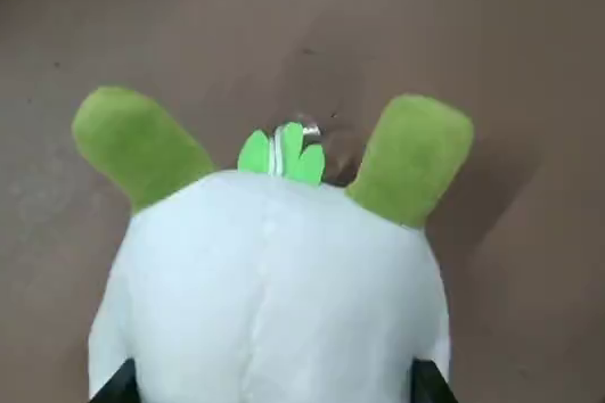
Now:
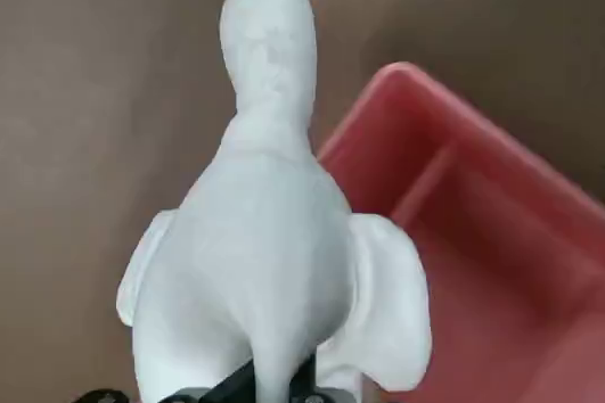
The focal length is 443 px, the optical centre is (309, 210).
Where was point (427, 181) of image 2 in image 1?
out of view
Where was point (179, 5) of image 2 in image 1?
[520, 211]
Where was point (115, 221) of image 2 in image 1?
out of view
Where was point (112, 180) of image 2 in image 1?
out of view
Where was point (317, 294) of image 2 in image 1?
moved
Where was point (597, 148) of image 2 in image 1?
out of view
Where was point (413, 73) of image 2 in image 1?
out of view
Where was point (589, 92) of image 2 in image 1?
out of view
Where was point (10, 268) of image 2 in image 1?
out of view
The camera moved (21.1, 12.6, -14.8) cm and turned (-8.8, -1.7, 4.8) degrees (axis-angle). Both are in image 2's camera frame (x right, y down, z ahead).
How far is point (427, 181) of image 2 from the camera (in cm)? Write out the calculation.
Match in image 1: out of view, so can't triangulate
Estimated depth: about 35.6 cm
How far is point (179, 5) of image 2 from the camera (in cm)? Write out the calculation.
Match in image 1: (520, 211)
Lens distortion: small
Without the rotation = (520, 211) rotated by (8.8, 1.7, -4.8) degrees = (536, 123)
Shift in x = 536 - 179 = 357 px
Pixels from centre = 536 - 309 = 227 px
Depth = (focal length * move right - pixels from centre * move ahead) / shift = (443 * 21.1 - 227 * (-14.8)) / 357 = (9347.3 - (-3359.6)) / 357 = 12706.9 / 357 = 35.6 cm
